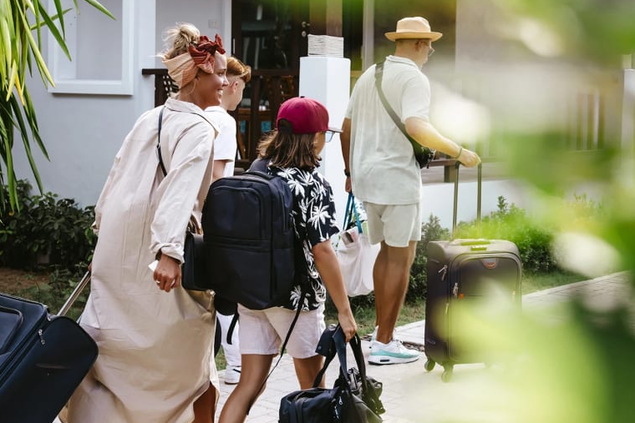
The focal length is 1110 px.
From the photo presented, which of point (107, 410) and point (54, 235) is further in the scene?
point (54, 235)

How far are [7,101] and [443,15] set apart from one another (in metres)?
7.67

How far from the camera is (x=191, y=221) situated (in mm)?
4708

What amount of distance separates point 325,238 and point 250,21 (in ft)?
24.9

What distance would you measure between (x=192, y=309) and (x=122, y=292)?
299 millimetres

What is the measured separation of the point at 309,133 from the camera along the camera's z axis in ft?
15.8

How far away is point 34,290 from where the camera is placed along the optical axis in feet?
29.1

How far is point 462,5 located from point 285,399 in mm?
3989

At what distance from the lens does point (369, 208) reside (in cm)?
703

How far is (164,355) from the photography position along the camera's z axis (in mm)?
4677

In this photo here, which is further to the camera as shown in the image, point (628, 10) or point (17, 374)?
point (17, 374)

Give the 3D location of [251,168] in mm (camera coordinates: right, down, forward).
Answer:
(-291, -188, 4890)

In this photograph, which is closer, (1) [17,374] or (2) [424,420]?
(2) [424,420]

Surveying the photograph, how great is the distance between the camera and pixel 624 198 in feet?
1.93

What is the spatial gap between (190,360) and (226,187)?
76 centimetres

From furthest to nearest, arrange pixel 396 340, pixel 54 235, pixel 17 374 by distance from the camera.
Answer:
pixel 54 235
pixel 396 340
pixel 17 374

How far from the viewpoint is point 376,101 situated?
22.7ft

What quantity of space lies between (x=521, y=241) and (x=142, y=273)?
12.9 ft

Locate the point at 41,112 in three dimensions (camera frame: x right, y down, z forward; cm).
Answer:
(-269, -97, 1089)

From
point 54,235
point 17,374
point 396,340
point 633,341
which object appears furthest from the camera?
point 54,235

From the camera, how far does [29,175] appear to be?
1106 cm

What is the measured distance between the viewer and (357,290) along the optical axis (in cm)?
731

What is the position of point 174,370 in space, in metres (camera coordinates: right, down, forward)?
(-0.60, 0.66, 4.70)
